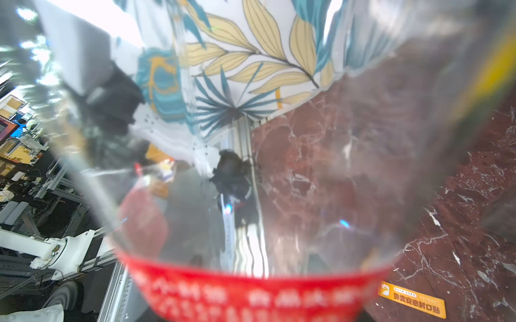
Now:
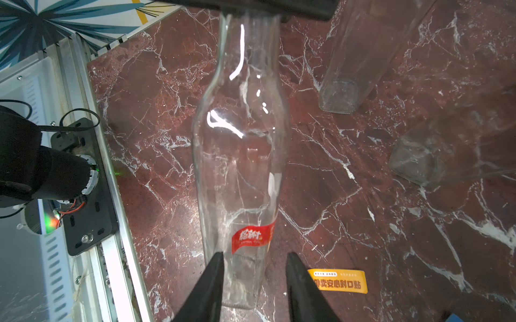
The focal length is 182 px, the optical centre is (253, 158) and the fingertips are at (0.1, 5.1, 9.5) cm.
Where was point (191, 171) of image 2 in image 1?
[304, 196]
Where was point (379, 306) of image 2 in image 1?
out of view
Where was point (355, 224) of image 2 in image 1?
[438, 262]
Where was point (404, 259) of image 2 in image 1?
[493, 306]
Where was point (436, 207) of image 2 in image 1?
out of view
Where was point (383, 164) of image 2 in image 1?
[474, 219]
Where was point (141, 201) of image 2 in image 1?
[270, 209]
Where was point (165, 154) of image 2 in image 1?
[288, 184]
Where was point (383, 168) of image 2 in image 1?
[473, 223]
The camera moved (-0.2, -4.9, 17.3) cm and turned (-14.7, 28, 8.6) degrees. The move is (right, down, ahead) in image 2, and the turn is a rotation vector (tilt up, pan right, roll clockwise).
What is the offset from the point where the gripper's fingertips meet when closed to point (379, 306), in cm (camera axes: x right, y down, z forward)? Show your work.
Match in image 1: out of view, so can't triangulate
Depth by eye ≈ 20.0 cm
Right of the camera ≈ 14.0 cm
Down from the camera ≈ 15.3 cm
From the fingertips = (right, down, depth) - fingertips = (14.0, 15.3, 20.0) - (0.1, 5.1, 9.5) = (13.9, 10.2, 10.5) cm
Between the fingers? no
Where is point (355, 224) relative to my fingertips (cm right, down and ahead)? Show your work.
Match in image 1: (438, 262)
Lens distortion: small, but non-square pixels can throw off triangulation
Depth by eye ≈ 22.4 cm
Right of the camera ≈ 12.6 cm
Down from the camera ≈ 7.7 cm
From the fingertips = (right, down, depth) - fingertips = (12.6, 7.7, 22.4) - (0.1, 5.1, 9.5) = (12.5, 2.6, 12.9) cm
Between the fingers? no
